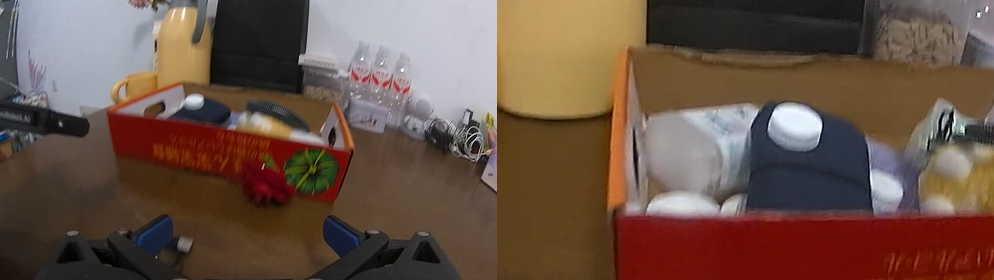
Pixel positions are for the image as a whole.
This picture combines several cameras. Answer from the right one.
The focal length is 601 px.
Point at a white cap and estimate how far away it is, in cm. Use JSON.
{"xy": [795, 127], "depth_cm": 32.4}
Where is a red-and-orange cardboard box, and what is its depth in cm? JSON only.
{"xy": [891, 272], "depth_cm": 25.8}
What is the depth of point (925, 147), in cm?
37.0
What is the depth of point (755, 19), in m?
0.592
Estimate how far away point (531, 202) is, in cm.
37.1
